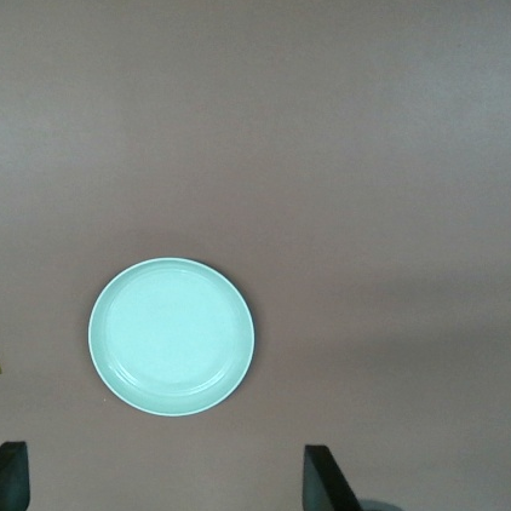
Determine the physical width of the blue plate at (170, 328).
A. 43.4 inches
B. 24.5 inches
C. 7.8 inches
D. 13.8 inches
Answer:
C
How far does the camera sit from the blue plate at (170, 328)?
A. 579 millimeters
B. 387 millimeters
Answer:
A
